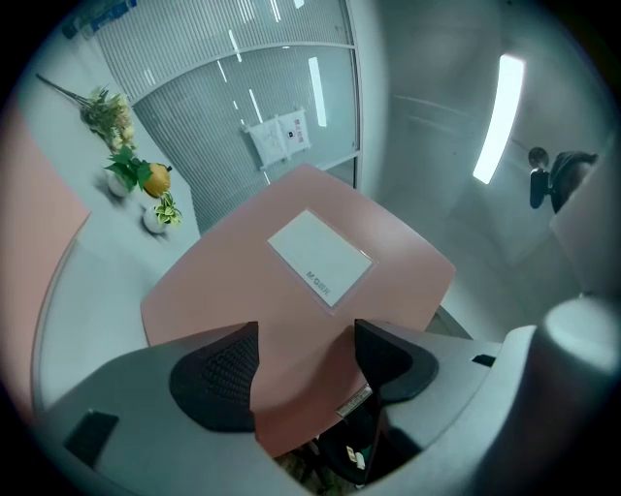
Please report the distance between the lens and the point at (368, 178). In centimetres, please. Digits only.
187.2

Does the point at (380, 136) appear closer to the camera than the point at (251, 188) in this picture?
No.

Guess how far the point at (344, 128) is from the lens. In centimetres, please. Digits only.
119.0

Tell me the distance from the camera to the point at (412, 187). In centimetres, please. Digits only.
202.7

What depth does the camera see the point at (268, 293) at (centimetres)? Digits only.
10.1

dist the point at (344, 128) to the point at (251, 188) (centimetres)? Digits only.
109.2

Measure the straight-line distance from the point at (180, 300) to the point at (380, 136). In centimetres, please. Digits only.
227.1

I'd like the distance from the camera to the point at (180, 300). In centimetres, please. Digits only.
10.0

